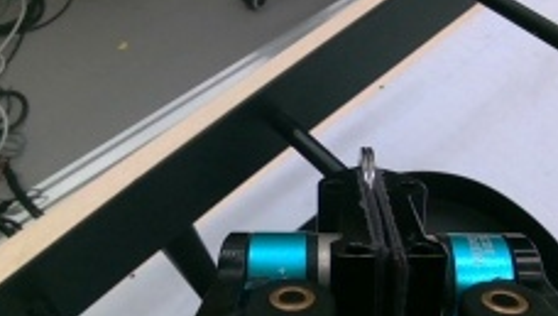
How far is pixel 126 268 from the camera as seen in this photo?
12.3 centimetres

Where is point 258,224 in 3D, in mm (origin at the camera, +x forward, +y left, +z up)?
(318, 12, -40)

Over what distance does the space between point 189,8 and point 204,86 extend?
261 millimetres

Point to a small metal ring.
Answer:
(365, 160)

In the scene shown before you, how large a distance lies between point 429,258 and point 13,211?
1188mm

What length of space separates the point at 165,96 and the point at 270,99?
1.17 meters

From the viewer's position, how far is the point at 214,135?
117mm

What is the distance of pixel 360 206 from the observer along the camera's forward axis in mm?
96

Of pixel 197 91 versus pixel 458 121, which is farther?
pixel 197 91

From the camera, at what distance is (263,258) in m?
0.09

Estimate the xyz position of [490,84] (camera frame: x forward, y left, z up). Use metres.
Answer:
(0.352, -0.143, 0.049)

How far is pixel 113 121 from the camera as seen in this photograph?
4.030ft

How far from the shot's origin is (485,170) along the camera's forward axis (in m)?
0.32

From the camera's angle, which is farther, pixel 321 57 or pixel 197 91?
pixel 197 91

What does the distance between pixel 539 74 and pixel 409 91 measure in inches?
3.53

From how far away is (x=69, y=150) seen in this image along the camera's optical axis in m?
1.20

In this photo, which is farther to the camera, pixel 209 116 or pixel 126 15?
pixel 126 15

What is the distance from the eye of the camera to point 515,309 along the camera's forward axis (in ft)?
0.22
